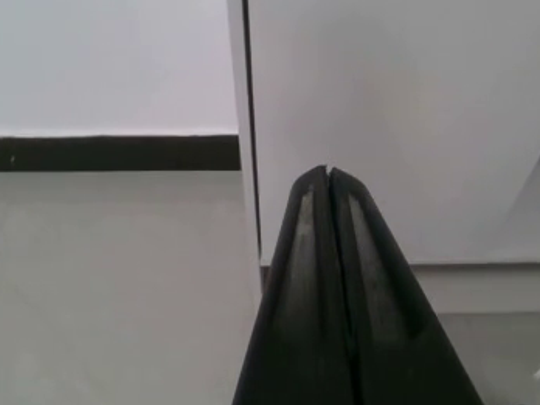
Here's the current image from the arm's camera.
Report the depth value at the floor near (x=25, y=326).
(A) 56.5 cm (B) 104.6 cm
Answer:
A
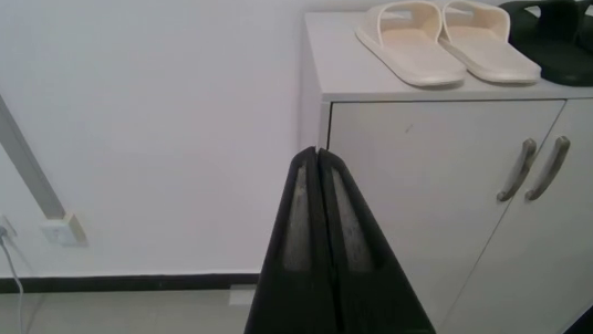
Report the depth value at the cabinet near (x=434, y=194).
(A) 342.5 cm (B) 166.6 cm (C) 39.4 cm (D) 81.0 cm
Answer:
C
